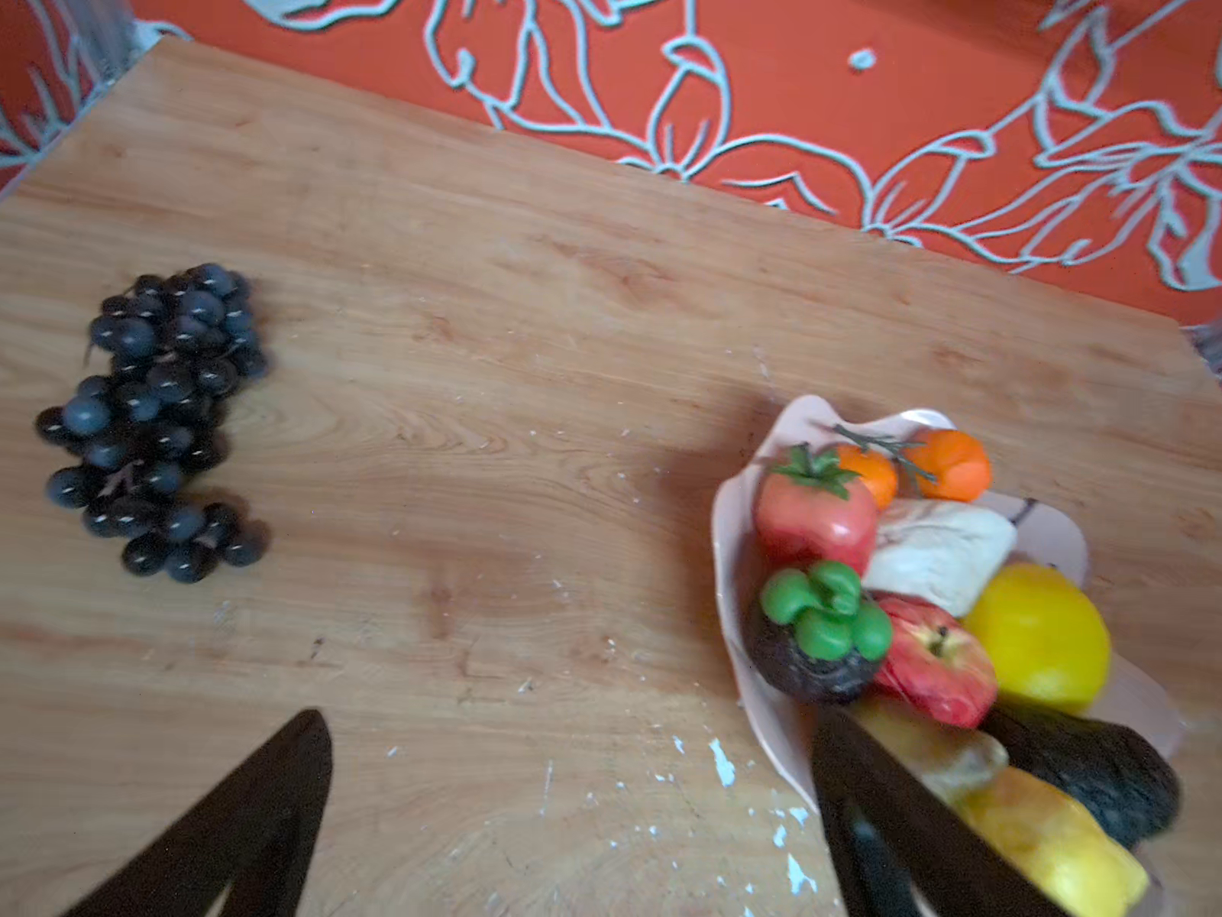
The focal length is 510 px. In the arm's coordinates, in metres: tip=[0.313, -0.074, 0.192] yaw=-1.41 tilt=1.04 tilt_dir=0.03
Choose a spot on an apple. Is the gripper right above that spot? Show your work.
Apple: pixel (934, 673)
Going straight down, the gripper lands at: (476, 769)
Gap right in the image ≈ 0.202 m
Gap up in the image ≈ 0.034 m
Image right, in the arm's axes = (cos(yaw), sin(yaw)) = (cos(-1.41), sin(-1.41)) = (0.160, -0.987)
Image up, in the arm's axes = (-sin(yaw), cos(yaw)) = (0.987, 0.160)
Move = gap right * image right + gap up * image up = 0.202 * (0.160, -0.987) + 0.034 * (0.987, 0.160) = (0.066, -0.194) m
Goal = tip + move = (0.313, -0.074) + (0.066, -0.194) = (0.379, -0.268) m
Length of the move = sqrt(0.066^2 + (-0.194)^2) = 0.205 m
Lined up (within 0.02 m)? 0.205 >= 0.02, so no
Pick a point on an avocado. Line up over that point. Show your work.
Avocado: pixel (1092, 759)
Going straight down, the gripper lands at: (476, 769)
Gap right in the image ≈ 0.251 m
Gap up in the image ≈ 0.001 m
Image right, in the arm's axes = (cos(yaw), sin(yaw)) = (cos(-1.41), sin(-1.41)) = (0.160, -0.987)
Image up, in the arm's axes = (-sin(yaw), cos(yaw)) = (0.987, 0.160)
Move = gap right * image right + gap up * image up = 0.251 * (0.160, -0.987) + 0.001 * (0.987, 0.160) = (0.041, -0.248) m
Goal = tip + move = (0.313, -0.074) + (0.041, -0.248) = (0.354, -0.322) m
Length of the move = sqrt(0.041^2 + (-0.248)^2) = 0.251 m
Already lined up (within 0.02 m)? 0.251 >= 0.02, so no
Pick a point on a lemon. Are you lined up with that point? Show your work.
Lemon: pixel (1036, 625)
Going straight down, the gripper lands at: (476, 769)
Gap right in the image ≈ 0.274 m
Gap up in the image ≈ 0.057 m
Image right, in the arm's axes = (cos(yaw), sin(yaw)) = (cos(-1.41), sin(-1.41)) = (0.160, -0.987)
Image up, in the arm's axes = (-sin(yaw), cos(yaw)) = (0.987, 0.160)
Move = gap right * image right + gap up * image up = 0.274 * (0.160, -0.987) + 0.057 * (0.987, 0.160) = (0.100, -0.261) m
Goal = tip + move = (0.313, -0.074) + (0.100, -0.261) = (0.413, -0.335) m
Length of the move = sqrt(0.100^2 + (-0.261)^2) = 0.280 m
Lined up (within 0.02 m)? 0.280 >= 0.02, so no
